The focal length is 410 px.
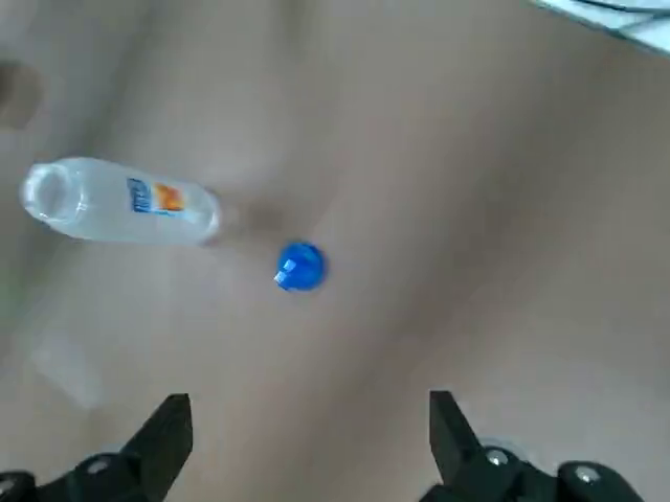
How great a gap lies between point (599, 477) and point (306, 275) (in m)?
0.474

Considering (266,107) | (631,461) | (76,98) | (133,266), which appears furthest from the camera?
(76,98)

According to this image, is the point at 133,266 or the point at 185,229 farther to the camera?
the point at 133,266

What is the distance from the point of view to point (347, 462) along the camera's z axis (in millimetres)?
552

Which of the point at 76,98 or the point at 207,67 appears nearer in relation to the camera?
the point at 207,67

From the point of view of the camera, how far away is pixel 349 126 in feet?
1.834

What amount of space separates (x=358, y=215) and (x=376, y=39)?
24.3 cm

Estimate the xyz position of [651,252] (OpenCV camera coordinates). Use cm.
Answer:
(35.5, 0.0, 45.3)

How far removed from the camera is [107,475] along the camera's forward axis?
3.62 inches

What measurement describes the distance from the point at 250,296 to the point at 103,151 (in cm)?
37.0

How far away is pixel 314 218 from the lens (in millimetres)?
571

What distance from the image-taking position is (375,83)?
1.802 feet

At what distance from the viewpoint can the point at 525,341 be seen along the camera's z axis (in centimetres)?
49.0

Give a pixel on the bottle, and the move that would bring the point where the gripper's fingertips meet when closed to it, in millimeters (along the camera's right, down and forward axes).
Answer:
(121,202), offset (-226, -110, 285)

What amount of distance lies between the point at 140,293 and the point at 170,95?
0.322m

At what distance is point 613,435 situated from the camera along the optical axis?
461 millimetres

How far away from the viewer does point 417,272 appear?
529mm

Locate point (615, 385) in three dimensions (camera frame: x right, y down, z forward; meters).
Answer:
(0.320, 0.152, 0.461)
